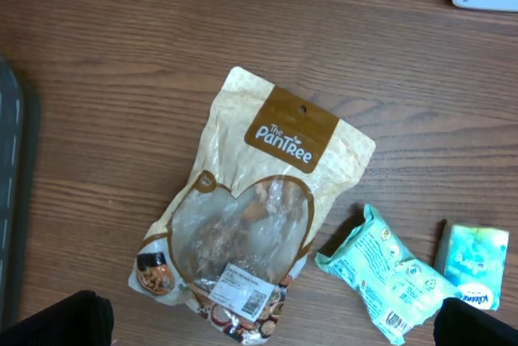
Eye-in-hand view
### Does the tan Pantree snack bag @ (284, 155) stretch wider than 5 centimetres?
Yes

